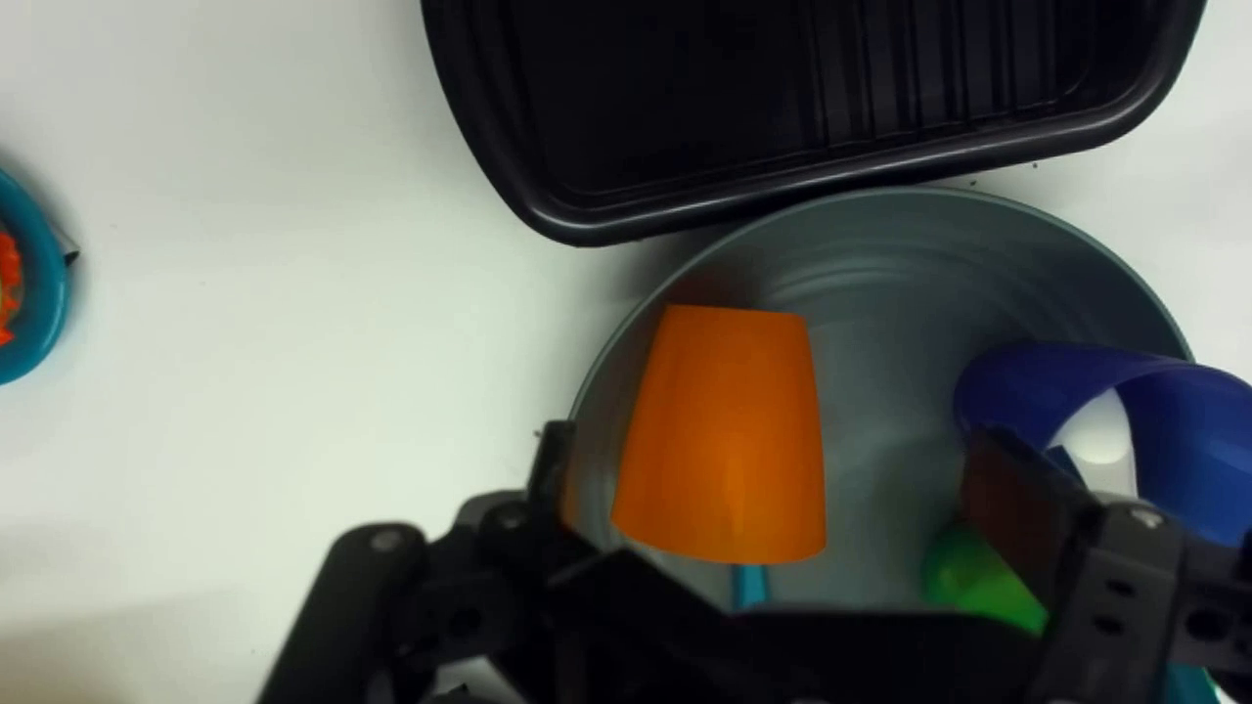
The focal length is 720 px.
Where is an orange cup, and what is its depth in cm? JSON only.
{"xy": [729, 430], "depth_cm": 23.0}
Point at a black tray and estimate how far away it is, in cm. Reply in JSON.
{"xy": [665, 211], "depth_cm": 24.9}
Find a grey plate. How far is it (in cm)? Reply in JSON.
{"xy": [900, 292], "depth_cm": 27.9}
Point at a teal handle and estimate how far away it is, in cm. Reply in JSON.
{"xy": [750, 586], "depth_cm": 31.7}
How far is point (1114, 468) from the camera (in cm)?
23.7
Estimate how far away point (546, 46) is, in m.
0.257
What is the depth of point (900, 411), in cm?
29.8
